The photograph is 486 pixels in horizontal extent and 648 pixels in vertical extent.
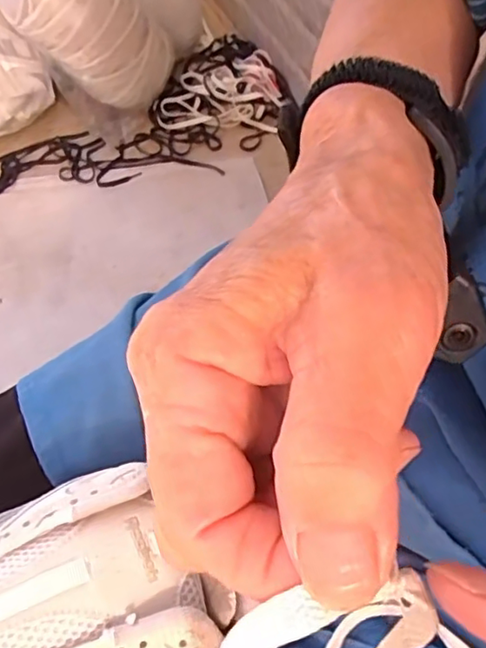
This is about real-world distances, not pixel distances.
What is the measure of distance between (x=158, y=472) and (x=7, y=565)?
17.2cm

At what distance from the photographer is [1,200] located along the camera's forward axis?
3.056 ft

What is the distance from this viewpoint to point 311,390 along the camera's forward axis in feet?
0.366

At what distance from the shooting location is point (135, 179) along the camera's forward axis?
0.951 m

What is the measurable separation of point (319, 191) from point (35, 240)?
81.4cm

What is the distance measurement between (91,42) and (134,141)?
169mm

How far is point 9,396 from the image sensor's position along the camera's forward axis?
0.358 m

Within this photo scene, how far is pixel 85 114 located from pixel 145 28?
0.164 m

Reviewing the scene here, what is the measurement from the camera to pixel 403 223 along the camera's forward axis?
128mm

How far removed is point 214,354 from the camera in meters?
0.125

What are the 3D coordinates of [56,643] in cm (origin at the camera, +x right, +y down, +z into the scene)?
(-7.8, 13.2, 23.6)

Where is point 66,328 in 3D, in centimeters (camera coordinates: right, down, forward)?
(-24.7, 0.7, 79.7)

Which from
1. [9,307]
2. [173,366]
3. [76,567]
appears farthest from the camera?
[9,307]

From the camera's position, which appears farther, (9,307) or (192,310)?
(9,307)

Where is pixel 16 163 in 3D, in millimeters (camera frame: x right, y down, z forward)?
(-386, -269, 971)

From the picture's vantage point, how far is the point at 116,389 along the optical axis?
13.33 inches

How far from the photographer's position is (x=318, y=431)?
107mm

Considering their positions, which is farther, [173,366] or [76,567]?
[76,567]

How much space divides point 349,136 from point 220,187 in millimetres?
806

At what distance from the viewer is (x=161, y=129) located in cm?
101.3

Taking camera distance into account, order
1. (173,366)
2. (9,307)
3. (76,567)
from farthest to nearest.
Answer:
(9,307), (76,567), (173,366)

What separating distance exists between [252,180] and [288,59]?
0.228 meters
